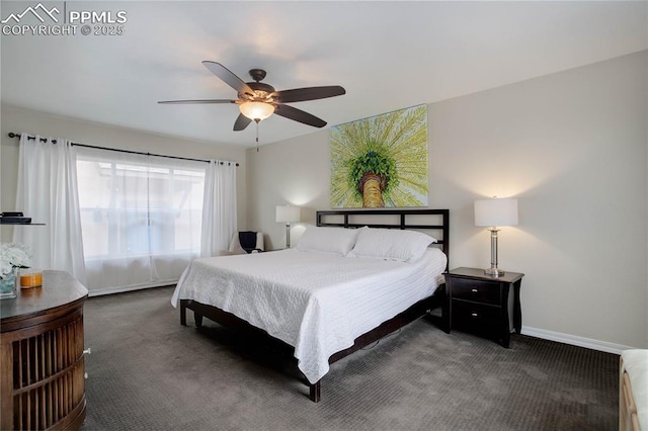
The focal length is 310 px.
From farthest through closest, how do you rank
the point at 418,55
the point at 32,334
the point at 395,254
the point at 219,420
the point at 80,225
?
1. the point at 80,225
2. the point at 395,254
3. the point at 418,55
4. the point at 219,420
5. the point at 32,334

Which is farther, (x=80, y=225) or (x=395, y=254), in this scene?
(x=80, y=225)

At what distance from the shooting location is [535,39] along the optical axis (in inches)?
93.3

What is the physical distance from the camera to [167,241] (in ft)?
17.0

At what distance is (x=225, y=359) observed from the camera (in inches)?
102

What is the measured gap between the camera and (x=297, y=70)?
281 centimetres

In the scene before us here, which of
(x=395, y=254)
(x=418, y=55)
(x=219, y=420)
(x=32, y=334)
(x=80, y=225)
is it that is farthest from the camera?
(x=80, y=225)

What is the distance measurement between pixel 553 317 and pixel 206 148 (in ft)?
18.2

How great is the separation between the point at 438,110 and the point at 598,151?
1.56m

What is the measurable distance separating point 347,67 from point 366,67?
16cm

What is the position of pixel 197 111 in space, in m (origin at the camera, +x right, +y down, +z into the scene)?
(-1.59, -1.31, 3.95)

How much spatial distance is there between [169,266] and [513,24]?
540 centimetres

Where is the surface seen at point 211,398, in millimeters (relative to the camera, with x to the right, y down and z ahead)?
(-736, 1191, 2043)

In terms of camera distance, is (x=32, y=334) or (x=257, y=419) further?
(x=257, y=419)

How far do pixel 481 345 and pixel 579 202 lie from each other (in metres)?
1.56

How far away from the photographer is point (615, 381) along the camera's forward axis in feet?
7.24

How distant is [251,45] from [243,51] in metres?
0.11

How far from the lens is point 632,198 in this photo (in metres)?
2.58

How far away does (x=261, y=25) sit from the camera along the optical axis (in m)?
2.15

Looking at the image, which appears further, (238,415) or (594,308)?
(594,308)

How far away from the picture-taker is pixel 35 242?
12.8ft

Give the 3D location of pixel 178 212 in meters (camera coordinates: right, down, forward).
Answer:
(-2.46, -0.04, 5.30)

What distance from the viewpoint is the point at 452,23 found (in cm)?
216
